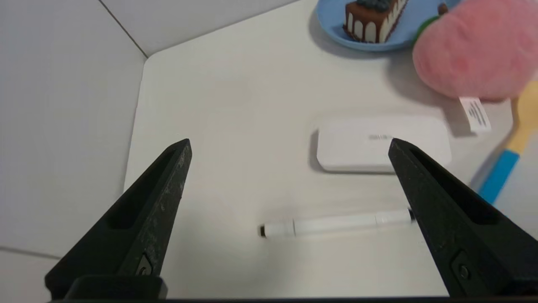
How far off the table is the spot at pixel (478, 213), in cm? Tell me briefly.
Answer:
It's 18.7 cm up.
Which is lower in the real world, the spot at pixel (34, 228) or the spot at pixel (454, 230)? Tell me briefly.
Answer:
It's the spot at pixel (34, 228).
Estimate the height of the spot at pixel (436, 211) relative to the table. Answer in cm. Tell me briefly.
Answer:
Its height is 18.2 cm.
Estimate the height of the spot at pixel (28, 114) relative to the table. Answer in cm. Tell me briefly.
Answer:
Its height is 14.1 cm.
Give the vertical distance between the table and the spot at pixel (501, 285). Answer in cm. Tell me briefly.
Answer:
Its height is 19.6 cm.
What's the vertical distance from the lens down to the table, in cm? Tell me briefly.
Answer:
The camera is at 28.0 cm.
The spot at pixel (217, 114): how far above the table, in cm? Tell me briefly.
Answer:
It's 0.0 cm up.
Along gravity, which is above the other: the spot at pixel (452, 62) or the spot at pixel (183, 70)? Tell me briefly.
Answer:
The spot at pixel (452, 62) is higher.
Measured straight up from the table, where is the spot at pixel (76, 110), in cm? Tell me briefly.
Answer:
Its height is 9.5 cm.
